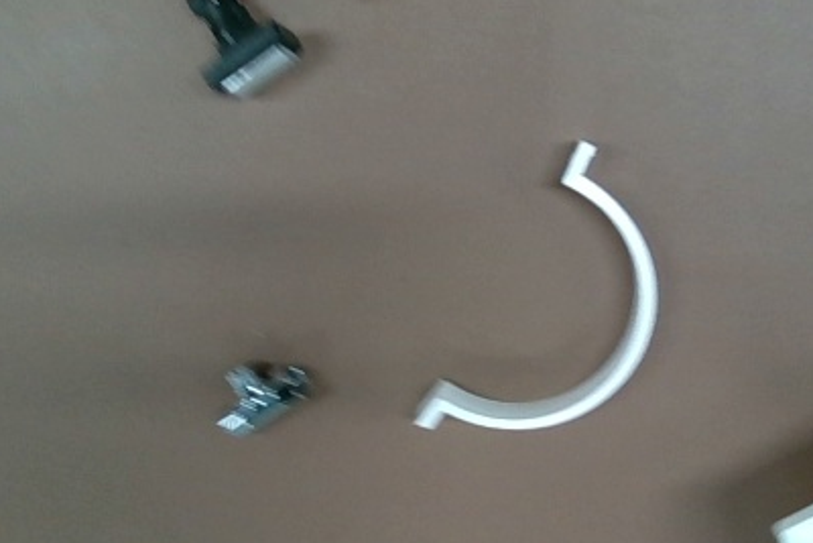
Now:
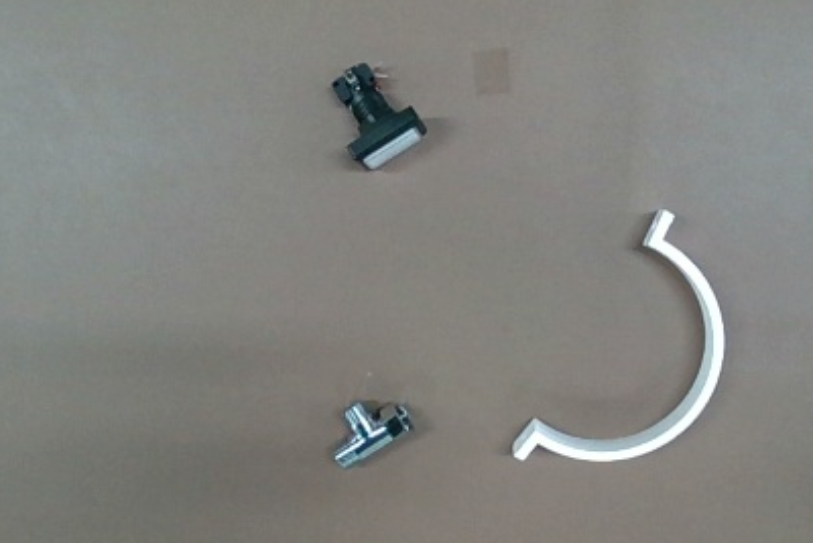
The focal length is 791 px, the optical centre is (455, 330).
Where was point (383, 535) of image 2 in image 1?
[284, 506]
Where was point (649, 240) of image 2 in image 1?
[567, 177]
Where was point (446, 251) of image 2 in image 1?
[333, 191]
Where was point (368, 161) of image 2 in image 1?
[234, 88]
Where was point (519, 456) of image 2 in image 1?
[427, 425]
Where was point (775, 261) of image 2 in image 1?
[719, 197]
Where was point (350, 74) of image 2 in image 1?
out of view
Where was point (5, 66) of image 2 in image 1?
out of view
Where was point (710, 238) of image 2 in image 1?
[640, 172]
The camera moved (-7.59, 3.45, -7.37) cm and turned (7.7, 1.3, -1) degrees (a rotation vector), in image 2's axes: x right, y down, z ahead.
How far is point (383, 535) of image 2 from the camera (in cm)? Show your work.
Match in image 1: (284, 506)
Lens distortion: small
Without the rotation = (284, 506) rotated by (-7.7, -1.3, 1) degrees = (254, 620)
Disparity in x = 254 - 383 = -129 px
Pixels from centre = 254 - 455 = -201 px
Depth = (focal length * move right - pixels from centre * move ahead) / disparity = (791 * (-7.59) - (-201) * (-7.37)) / (-129) = (-6003.69 - 1481.37) / (-129) = -7485.06 / (-129) = 58.0 cm
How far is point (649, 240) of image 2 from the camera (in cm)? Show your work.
Match in image 1: (567, 177)
Lens distortion: small
Without the rotation = (567, 177) rotated by (-7.7, -1.3, 1) degrees = (549, 287)
Disparity in x = 549 - 649 = -100 px
Pixels from centre = 549 - 455 = 94 px
Depth = (focal length * move right - pixels from centre * move ahead) / disparity = (791 * (-7.59) - 94 * (-7.37)) / (-100) = (-6003.69 - (-692.78)) / (-100) = -5310.91 / (-100) = 53.1 cm
